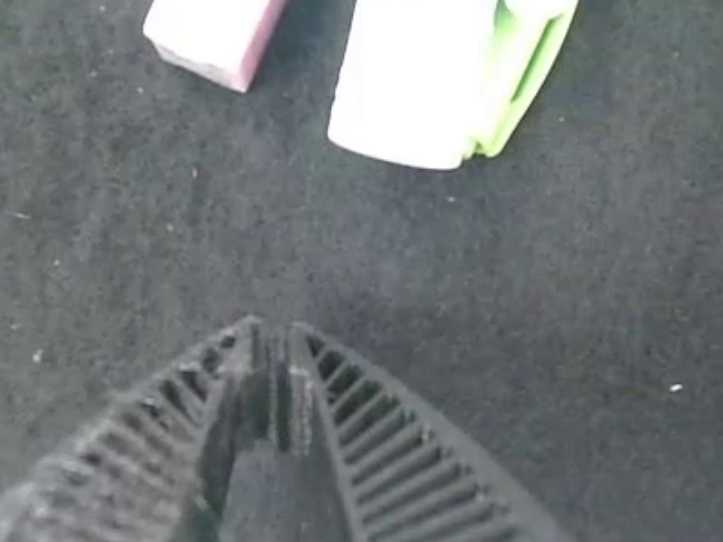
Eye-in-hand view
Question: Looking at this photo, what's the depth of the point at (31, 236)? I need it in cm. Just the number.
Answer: 14.4

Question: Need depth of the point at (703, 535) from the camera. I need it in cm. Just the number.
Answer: 14.4

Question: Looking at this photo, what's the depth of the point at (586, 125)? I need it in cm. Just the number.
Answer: 14.6

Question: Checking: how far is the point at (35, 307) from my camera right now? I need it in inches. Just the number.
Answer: 5.7

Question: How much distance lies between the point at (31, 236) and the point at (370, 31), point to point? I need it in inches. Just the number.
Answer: 2.8

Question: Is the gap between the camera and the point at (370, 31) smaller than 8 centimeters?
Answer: no

